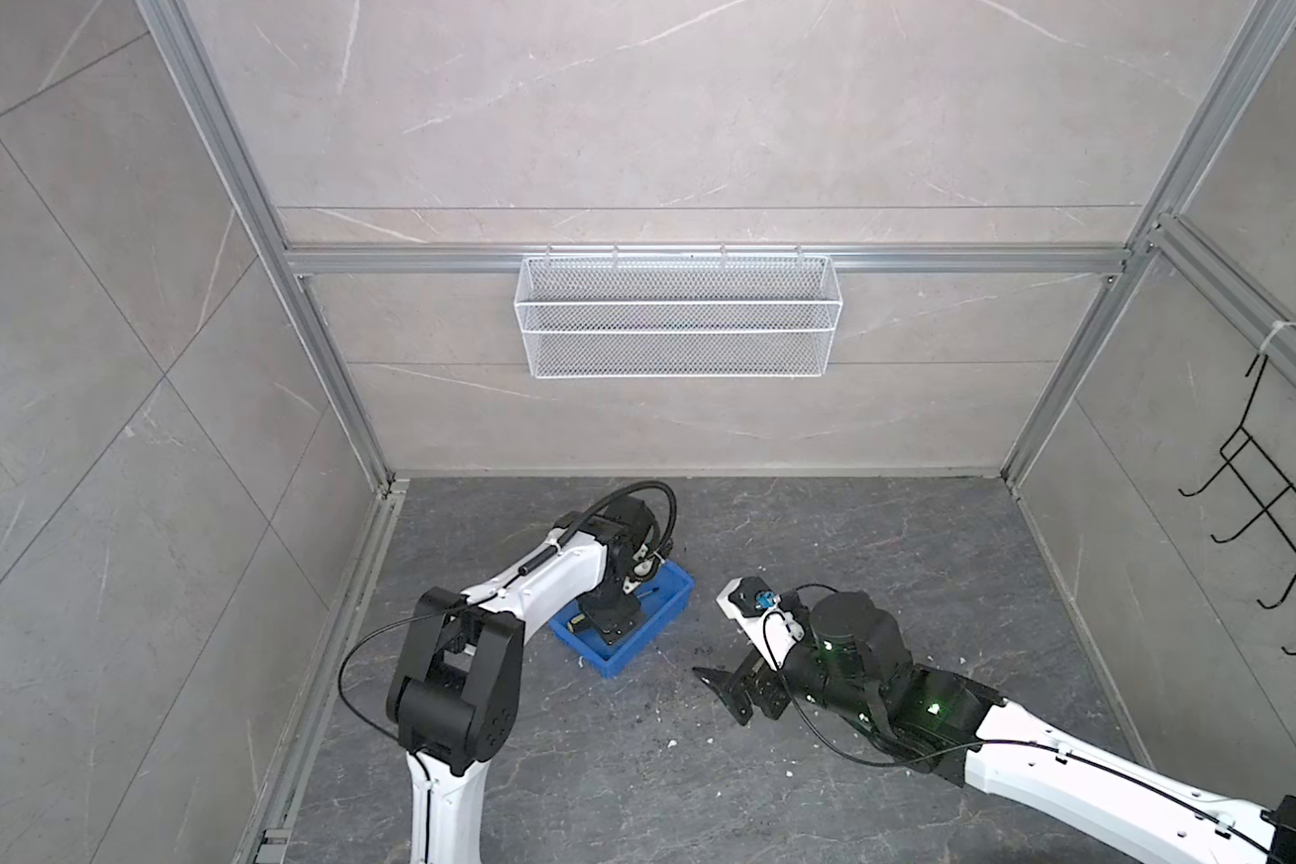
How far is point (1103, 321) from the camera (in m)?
0.999
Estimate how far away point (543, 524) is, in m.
1.163
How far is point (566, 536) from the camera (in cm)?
70.4
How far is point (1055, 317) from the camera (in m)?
1.033
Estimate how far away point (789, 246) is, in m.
0.936
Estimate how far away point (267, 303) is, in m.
0.947
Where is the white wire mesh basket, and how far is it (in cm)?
(616, 307), 92.9 cm
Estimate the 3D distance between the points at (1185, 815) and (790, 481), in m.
0.840
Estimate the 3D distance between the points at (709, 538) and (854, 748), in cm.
41.3
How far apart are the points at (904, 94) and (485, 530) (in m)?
0.870
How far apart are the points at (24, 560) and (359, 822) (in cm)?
46.8
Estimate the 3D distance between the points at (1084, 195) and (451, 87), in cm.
82.7
